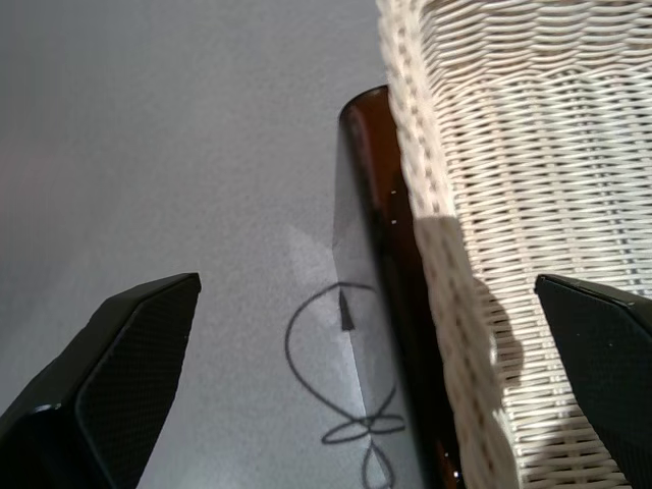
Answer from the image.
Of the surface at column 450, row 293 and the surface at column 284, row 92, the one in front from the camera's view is the surface at column 450, row 293.
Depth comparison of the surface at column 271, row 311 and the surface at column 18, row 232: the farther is the surface at column 18, row 232.
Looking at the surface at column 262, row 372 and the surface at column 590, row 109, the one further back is the surface at column 262, row 372.
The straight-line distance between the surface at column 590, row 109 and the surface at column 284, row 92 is 49.4 cm.
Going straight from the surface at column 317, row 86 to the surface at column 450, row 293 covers 54.4 cm.
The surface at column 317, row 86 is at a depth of 60.6 cm.
